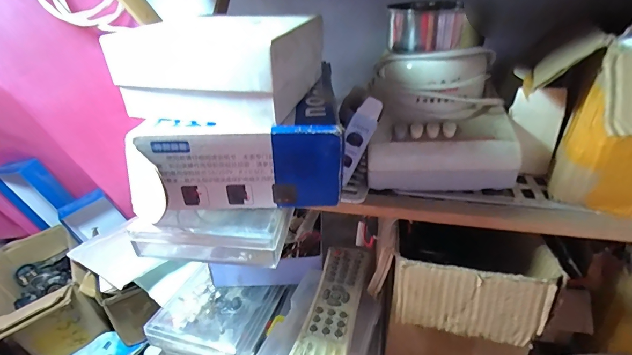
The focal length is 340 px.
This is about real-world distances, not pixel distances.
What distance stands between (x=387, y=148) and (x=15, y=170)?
2.219ft

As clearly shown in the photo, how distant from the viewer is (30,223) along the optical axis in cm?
77.1

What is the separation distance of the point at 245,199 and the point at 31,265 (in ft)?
2.19

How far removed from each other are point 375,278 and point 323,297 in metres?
0.05

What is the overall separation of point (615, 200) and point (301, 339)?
0.943 feet

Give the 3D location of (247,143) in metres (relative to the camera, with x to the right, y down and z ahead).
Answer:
(-0.047, -0.023, 0.234)

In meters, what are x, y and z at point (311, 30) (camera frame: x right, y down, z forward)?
(-0.004, -0.121, 0.284)

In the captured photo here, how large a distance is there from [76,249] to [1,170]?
0.679 feet

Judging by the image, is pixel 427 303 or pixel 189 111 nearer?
pixel 189 111

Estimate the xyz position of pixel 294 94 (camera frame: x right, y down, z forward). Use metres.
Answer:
(-0.017, -0.063, 0.264)

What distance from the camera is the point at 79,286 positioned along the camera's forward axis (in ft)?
1.80

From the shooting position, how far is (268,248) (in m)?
0.24

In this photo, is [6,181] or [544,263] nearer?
[544,263]

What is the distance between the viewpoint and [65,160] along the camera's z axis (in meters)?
0.65

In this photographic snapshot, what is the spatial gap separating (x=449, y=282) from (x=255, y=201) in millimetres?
175

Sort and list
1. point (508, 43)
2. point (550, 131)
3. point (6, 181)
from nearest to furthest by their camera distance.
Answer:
1. point (550, 131)
2. point (508, 43)
3. point (6, 181)

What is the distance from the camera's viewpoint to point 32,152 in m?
0.63

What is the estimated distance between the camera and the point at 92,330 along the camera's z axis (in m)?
0.62

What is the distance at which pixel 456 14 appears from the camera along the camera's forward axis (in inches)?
12.41

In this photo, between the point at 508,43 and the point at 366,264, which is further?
the point at 508,43

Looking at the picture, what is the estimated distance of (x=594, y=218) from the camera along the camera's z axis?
0.981 feet

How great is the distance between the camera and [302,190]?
0.26m

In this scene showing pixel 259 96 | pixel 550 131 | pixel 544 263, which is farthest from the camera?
pixel 550 131
